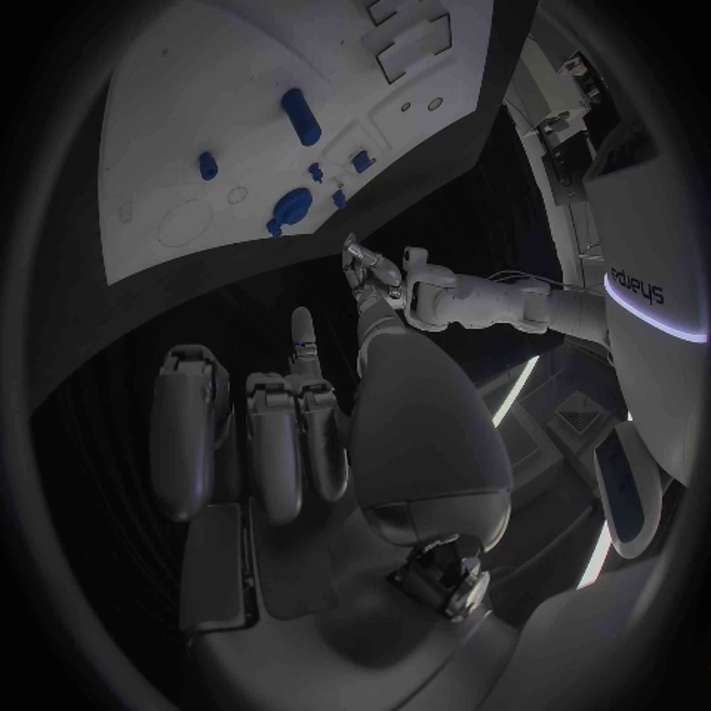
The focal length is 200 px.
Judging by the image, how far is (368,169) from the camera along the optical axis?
0.28m

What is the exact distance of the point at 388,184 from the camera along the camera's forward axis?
385 mm

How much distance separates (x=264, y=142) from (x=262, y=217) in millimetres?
131

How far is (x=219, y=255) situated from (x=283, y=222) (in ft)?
0.36

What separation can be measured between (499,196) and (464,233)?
1.149 ft

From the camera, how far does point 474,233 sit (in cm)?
106.3

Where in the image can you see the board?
[224, 104]

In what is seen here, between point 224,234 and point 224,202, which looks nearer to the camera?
point 224,202

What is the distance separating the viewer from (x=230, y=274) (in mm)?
339

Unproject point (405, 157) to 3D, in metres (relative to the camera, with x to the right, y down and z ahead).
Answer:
(0.100, -0.296, 0.295)

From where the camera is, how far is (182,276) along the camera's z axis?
0.22 meters

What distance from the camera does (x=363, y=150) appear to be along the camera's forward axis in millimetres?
212

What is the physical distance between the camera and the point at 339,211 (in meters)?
0.39

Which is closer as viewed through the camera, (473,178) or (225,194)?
(225,194)

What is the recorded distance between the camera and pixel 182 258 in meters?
0.19

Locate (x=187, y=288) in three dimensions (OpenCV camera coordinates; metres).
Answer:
(-0.275, -0.090, 0.258)

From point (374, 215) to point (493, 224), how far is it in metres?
1.03
